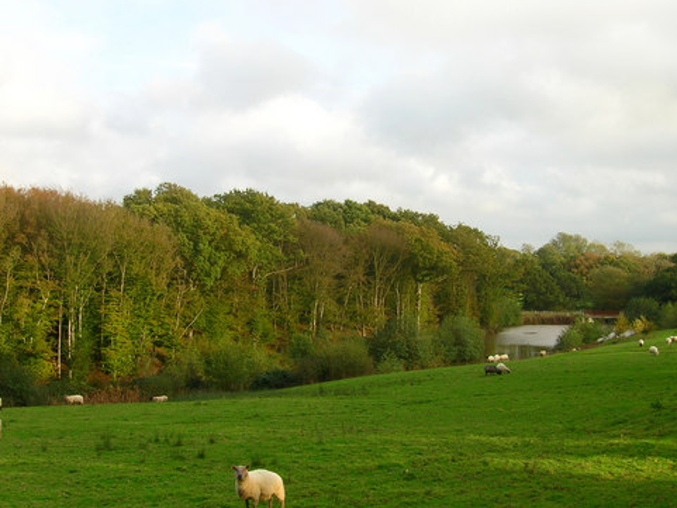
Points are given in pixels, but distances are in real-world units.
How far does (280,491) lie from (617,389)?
22274mm

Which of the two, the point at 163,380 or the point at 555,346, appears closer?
the point at 163,380

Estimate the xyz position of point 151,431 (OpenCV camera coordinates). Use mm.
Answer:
(-7593, 7195, 23950)

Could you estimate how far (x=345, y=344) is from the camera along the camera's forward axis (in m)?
56.1

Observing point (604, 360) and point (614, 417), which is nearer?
point (614, 417)

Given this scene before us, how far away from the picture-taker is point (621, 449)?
1794 cm

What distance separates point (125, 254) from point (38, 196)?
9064mm

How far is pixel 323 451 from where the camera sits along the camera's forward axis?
1887 cm

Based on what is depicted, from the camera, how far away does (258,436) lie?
72.3 feet

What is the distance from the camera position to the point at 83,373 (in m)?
51.0

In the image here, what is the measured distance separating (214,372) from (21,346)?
15.8 meters

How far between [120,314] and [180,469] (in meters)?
41.1

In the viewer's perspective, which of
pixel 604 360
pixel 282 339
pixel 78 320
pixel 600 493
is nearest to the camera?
pixel 600 493

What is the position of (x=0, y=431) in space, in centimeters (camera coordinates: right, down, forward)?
(-1340, 704, 2332)

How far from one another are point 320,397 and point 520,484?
24.0 metres

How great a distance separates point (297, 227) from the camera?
7703 cm

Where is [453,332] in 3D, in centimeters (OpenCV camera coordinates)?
(1394, 959, 7254)

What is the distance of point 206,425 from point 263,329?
146ft

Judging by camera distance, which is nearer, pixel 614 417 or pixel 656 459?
pixel 656 459

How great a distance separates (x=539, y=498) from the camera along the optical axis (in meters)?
13.5

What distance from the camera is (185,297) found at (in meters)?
62.6

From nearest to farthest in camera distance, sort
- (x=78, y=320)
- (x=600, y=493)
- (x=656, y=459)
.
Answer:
(x=600, y=493), (x=656, y=459), (x=78, y=320)

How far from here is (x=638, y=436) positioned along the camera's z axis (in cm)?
1951
